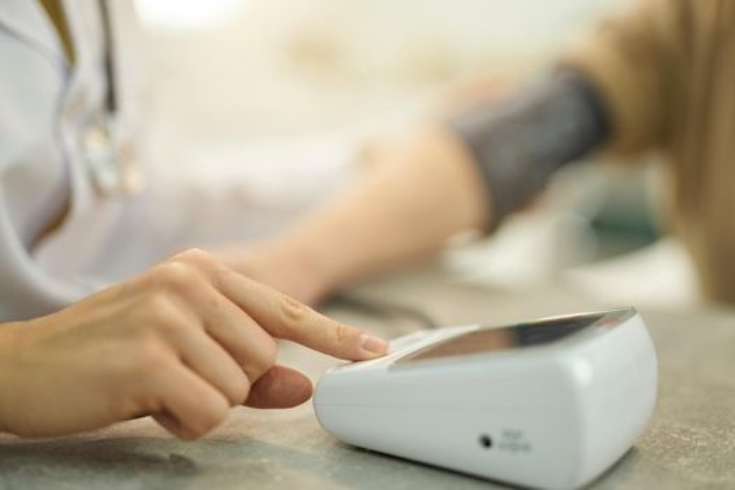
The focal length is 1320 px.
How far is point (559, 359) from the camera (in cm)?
57.8
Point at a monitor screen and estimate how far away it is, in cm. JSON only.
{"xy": [506, 336], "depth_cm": 64.3}
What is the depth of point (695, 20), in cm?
115.0
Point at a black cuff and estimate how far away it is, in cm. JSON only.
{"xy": [532, 136], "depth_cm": 111.2}
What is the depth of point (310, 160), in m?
1.14
